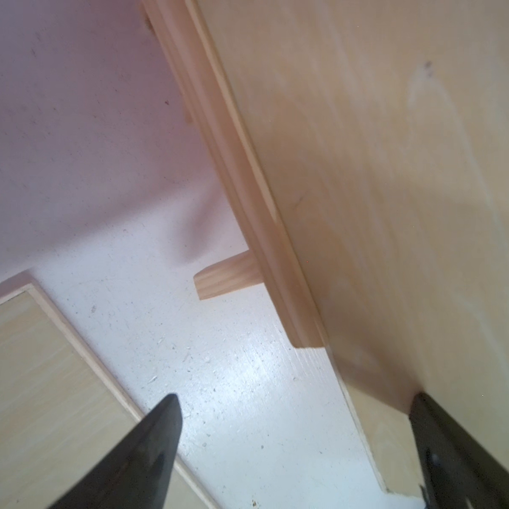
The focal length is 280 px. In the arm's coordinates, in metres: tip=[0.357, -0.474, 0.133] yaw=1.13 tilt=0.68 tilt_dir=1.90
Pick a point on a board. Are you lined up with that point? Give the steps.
Board: pixel (10, 410)
Spot straight below the gripper: (211, 327)
Offset right in the picture ≈ -0.102 m
Offset up in the picture ≈ -0.026 m
Picture right, in the arm's axes = (cos(yaw), sin(yaw)) = (cos(1.13), sin(1.13)) = (0.427, 0.904)
Picture up, in the arm's axes = (-sin(yaw), cos(yaw)) = (-0.904, 0.427)
Move = offset right × picture right + offset up × picture up = -0.102 × (0.427, 0.904) + (-0.026) × (-0.904, 0.427) = (-0.020, -0.103) m
Target = tip + move = (0.357, -0.474) + (-0.020, -0.103) = (0.337, -0.577) m
Length of the move = √((-0.020)² + (-0.103)²) = 0.105 m
Lined up (within 0.02 m)? 0.105 ≥ 0.02, so no
